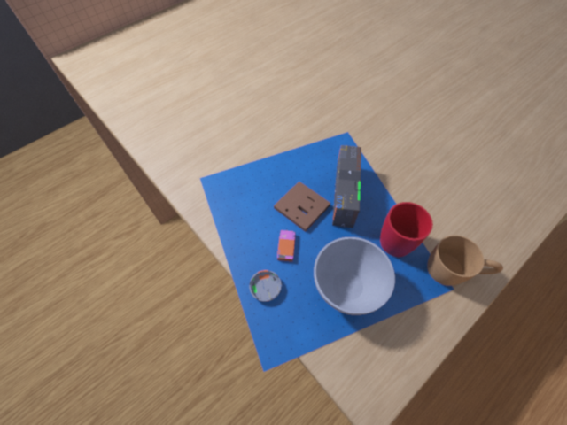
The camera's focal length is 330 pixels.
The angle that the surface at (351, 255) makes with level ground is 56°.
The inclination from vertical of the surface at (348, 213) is 1°.
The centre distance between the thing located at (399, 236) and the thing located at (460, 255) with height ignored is 9.0 cm.
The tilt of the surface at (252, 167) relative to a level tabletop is 0°.
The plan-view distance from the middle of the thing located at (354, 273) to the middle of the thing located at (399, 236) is 12.4 cm.
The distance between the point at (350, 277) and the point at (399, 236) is 10.7 cm.
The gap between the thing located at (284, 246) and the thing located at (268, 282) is 2.6 cm.
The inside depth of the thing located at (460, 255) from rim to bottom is 5.6 cm.
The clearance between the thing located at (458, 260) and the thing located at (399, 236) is 2.0 cm.
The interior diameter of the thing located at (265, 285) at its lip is 4.8 cm.
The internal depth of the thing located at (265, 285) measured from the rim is 1.0 cm.
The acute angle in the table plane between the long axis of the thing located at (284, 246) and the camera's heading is 7°.
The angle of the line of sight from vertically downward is 31°.
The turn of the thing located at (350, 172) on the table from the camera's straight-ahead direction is 9°.
